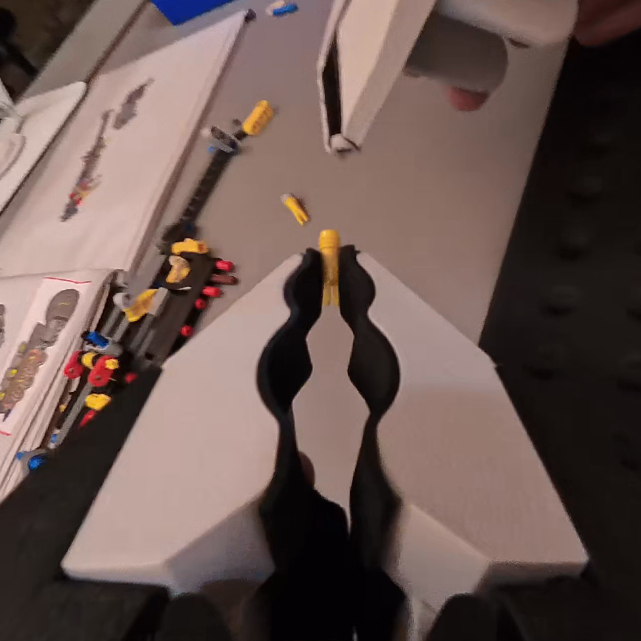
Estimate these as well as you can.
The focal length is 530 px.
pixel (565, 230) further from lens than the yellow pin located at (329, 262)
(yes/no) yes
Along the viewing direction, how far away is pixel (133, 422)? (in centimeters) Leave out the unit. 8.6
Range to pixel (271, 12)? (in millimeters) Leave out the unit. 421
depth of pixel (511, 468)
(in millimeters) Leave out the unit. 76
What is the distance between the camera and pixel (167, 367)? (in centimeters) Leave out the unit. 9.7
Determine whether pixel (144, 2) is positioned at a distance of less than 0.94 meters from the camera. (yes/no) yes
